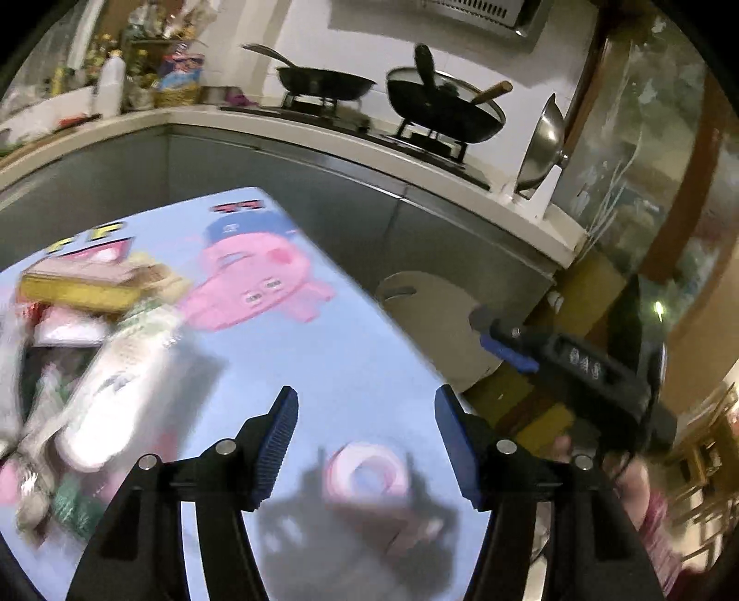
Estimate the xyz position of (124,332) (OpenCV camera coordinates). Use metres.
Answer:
(-0.205, 0.013, 0.177)

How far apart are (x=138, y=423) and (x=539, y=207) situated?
2.510 feet

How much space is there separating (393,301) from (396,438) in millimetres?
281

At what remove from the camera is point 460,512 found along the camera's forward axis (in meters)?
0.190

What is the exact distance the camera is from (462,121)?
50.3cm

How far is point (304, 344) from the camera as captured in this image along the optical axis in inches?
10.17

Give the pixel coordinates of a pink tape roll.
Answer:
(365, 475)

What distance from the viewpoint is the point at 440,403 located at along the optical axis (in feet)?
0.369

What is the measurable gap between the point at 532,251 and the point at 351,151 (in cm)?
41.0

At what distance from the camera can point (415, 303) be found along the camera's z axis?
0.493 meters

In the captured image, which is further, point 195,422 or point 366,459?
point 366,459

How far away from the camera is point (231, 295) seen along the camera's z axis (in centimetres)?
26.7

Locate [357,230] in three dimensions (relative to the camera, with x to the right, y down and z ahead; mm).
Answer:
(-17, -187, 592)

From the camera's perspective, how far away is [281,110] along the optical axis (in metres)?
0.612

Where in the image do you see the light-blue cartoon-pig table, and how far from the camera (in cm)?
(296, 351), 25.0 cm

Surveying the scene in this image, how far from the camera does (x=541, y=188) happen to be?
0.510 meters

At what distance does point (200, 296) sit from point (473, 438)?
0.892 ft

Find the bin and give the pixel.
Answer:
[430,314]

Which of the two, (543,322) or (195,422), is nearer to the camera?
(195,422)

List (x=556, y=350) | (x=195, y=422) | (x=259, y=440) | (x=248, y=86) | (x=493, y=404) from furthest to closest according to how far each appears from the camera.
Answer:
(x=248, y=86), (x=493, y=404), (x=195, y=422), (x=556, y=350), (x=259, y=440)
